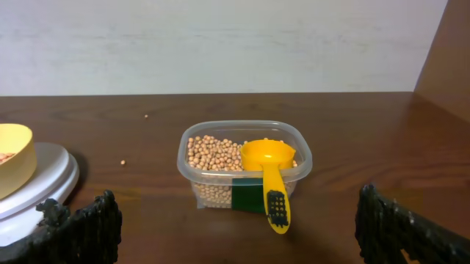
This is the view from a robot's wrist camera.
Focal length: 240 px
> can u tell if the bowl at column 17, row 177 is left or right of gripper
With respect to the fingers, the bowl at column 17, row 177 is located on the left.
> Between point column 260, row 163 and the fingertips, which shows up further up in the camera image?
Point column 260, row 163 is further up in the camera image.
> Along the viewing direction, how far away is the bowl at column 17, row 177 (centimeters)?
The estimated depth of the bowl at column 17, row 177 from the camera is 26.4 cm.
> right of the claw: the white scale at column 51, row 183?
No
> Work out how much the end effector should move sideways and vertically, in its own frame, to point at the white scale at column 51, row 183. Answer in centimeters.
The sideways and vertical offset from the gripper's axis to the white scale at column 51, row 183 is 22.5 cm left and 11.0 cm down.
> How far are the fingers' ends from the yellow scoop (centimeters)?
The yellow scoop sits 22.7 cm from the gripper's fingertips.
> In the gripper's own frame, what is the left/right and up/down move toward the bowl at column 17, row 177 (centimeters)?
To line the gripper up with the bowl at column 17, row 177 in its own frame, it should move 24.2 cm left and 8.6 cm down.
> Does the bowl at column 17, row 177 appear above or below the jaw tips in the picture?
The bowl at column 17, row 177 appears above the jaw tips in the picture.
